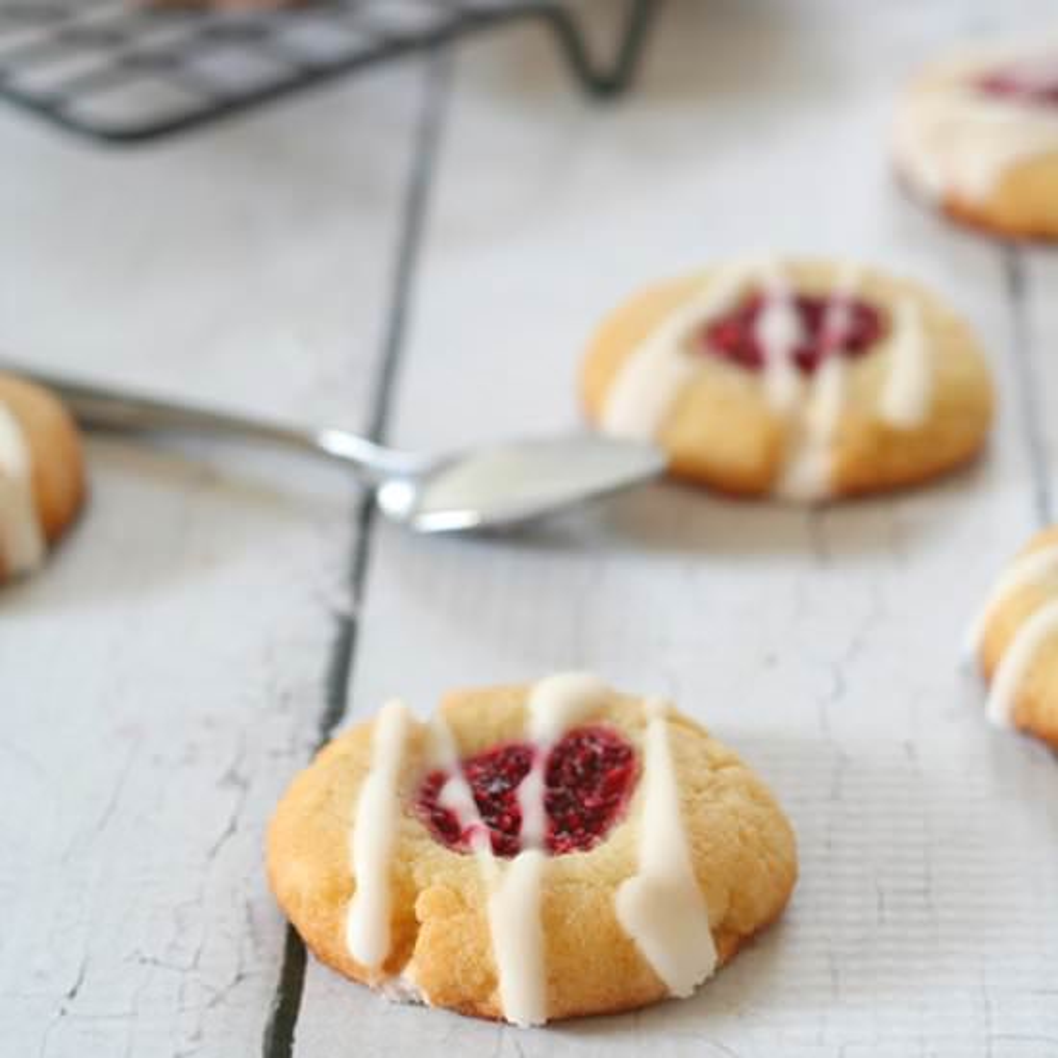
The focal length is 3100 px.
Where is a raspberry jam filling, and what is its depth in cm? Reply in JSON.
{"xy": [566, 793], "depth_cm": 33.0}
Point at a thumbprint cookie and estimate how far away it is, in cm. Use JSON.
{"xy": [529, 851], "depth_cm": 31.9}
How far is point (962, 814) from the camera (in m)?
0.342
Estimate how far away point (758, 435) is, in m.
0.392
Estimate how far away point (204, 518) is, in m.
0.396
